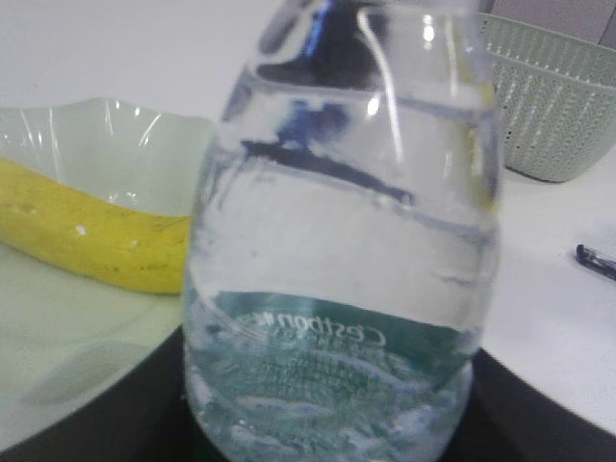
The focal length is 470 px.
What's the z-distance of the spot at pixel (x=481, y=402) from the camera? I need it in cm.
The spot at pixel (x=481, y=402) sits about 7.6 centimetres away.
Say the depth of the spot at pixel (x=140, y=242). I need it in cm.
Depth: 24.0 centimetres.
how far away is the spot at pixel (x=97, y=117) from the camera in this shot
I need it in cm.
30.9 centimetres, roughly.
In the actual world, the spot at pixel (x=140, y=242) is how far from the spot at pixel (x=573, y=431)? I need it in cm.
My estimate is 21.2 centimetres.
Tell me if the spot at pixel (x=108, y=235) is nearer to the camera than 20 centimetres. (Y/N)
N
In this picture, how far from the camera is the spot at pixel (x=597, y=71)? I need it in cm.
About 46.9 centimetres.
